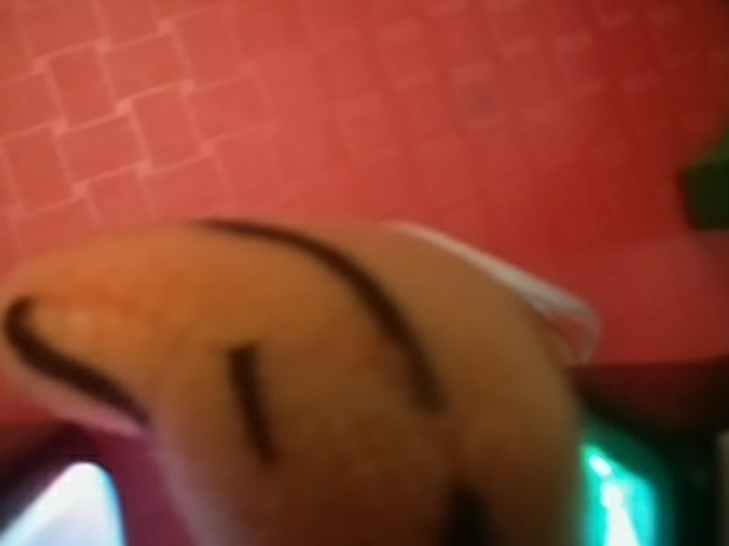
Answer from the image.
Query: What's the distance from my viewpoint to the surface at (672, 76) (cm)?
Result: 8.0 cm or so.
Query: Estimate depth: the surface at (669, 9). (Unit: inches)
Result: Approximately 3.2 in.
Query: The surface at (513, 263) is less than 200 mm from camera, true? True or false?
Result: true
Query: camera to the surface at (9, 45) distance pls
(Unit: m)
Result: Looks like 0.063 m.
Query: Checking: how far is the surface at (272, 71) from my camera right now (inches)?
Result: Close to 2.7 in.
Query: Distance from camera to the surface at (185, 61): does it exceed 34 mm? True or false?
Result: true
